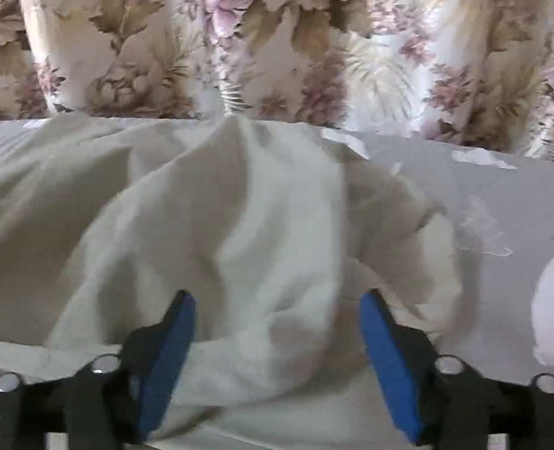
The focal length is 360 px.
farther target (the point at (115,59), the point at (80,13))	The point at (115,59)
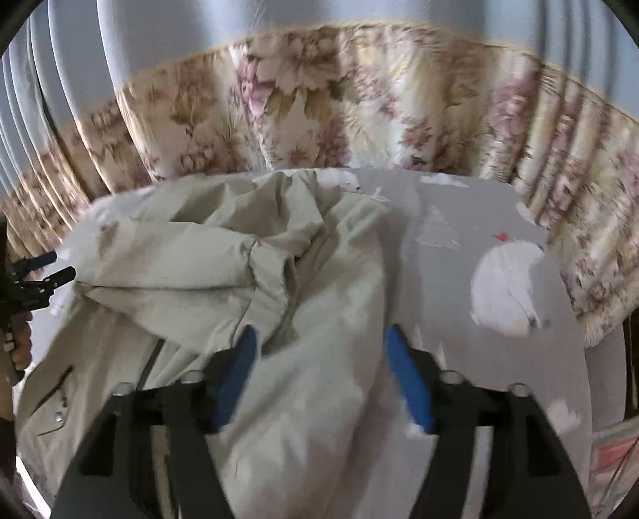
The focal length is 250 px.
farther target (the point at (276,369), the point at (294,77))	The point at (294,77)
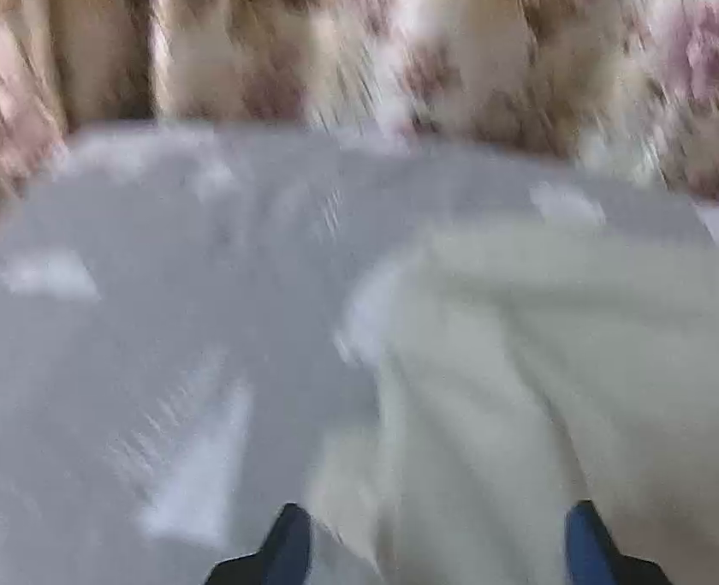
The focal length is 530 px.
farther target (the point at (656,15), the point at (55,465))	The point at (656,15)
